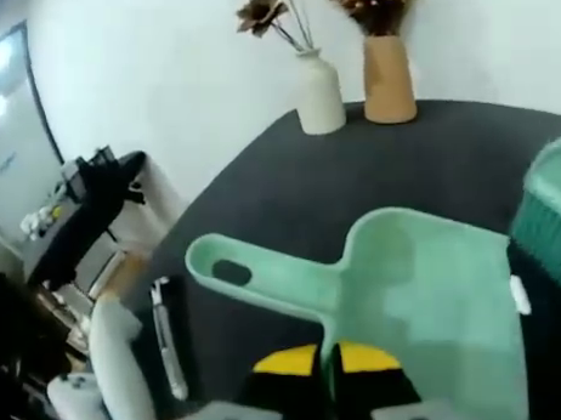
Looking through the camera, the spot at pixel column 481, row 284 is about 4.6 in away.
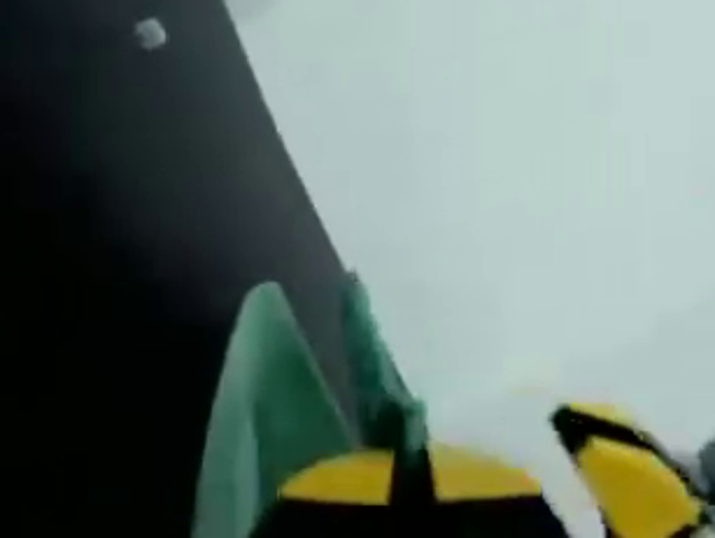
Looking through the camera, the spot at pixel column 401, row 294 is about 26.8 in away.
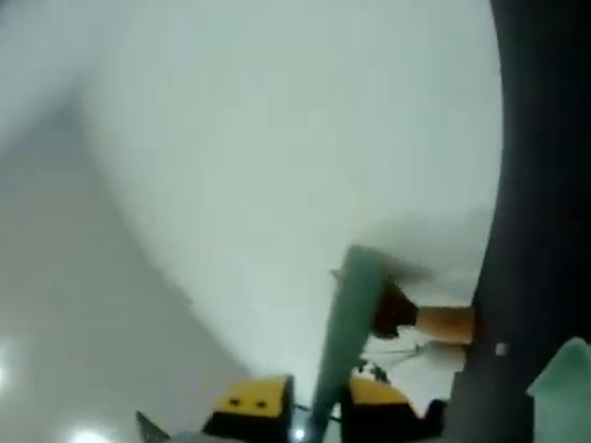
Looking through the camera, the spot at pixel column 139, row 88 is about 26.3 in away.
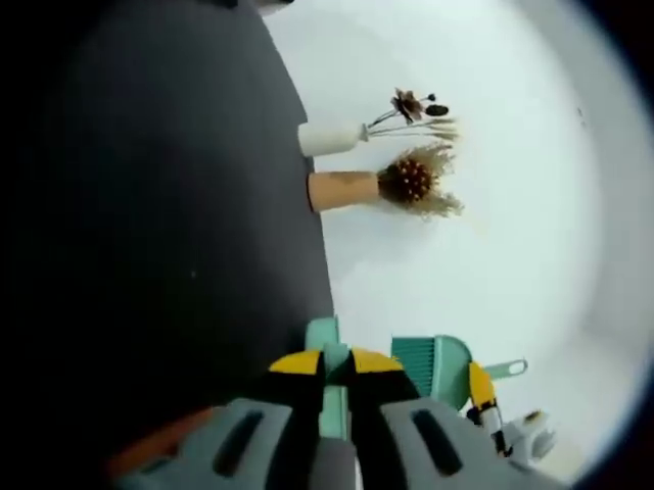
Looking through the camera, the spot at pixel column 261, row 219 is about 6.8 in away.
